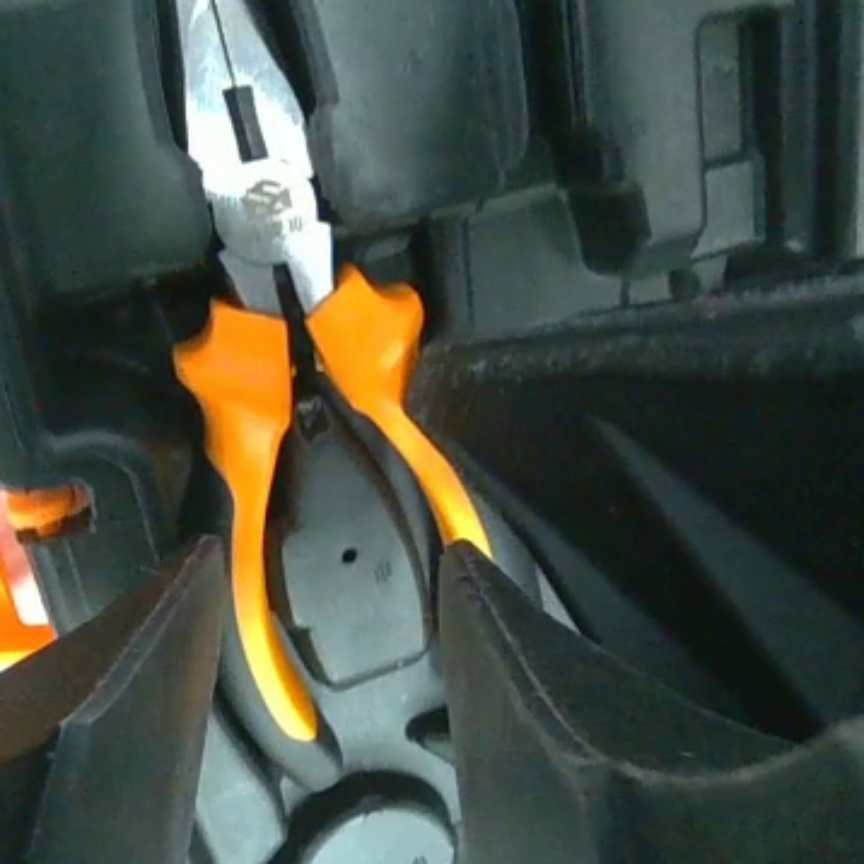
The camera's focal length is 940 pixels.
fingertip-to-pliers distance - 2.5 inches
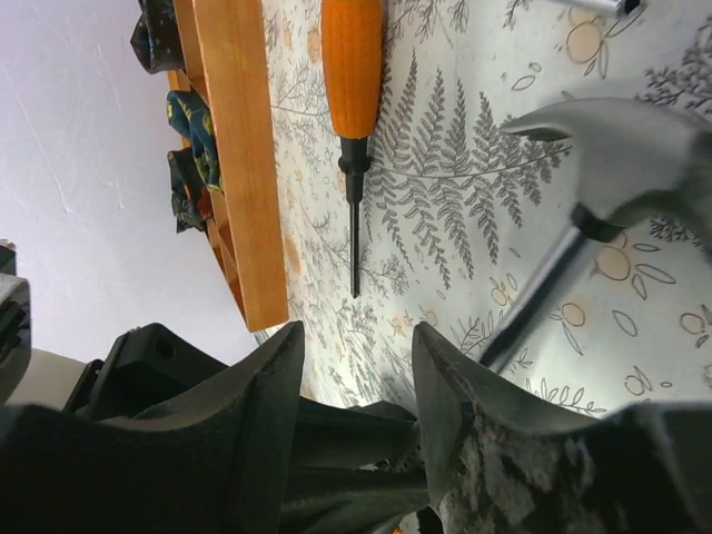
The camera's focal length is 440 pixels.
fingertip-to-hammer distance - 3.7 inches
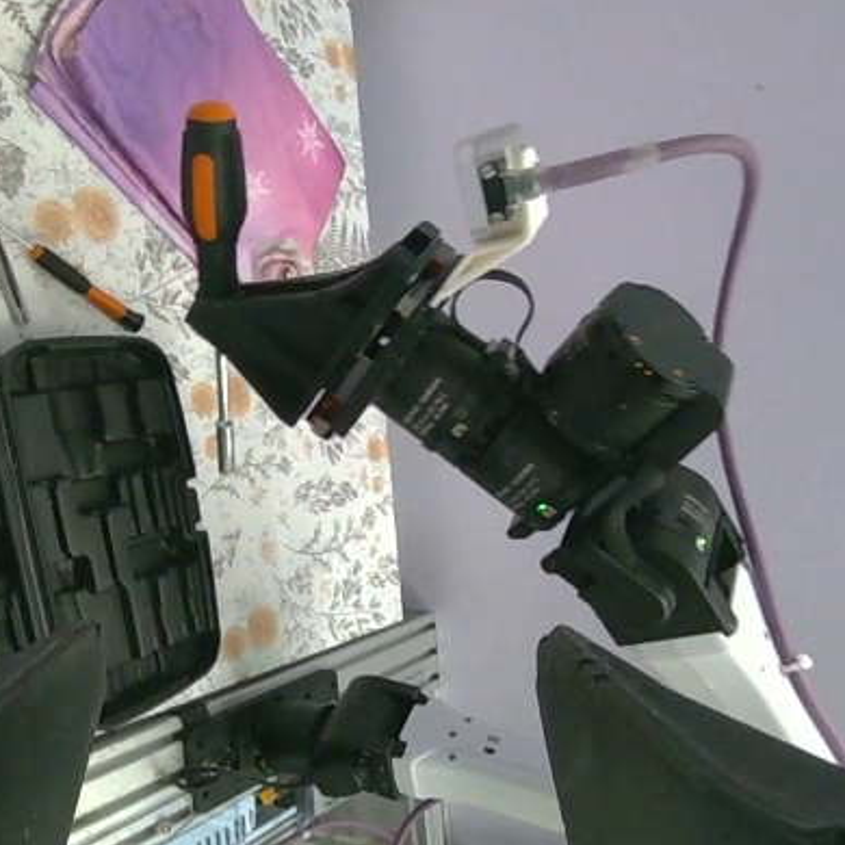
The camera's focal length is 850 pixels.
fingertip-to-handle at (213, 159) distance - 11.9 inches
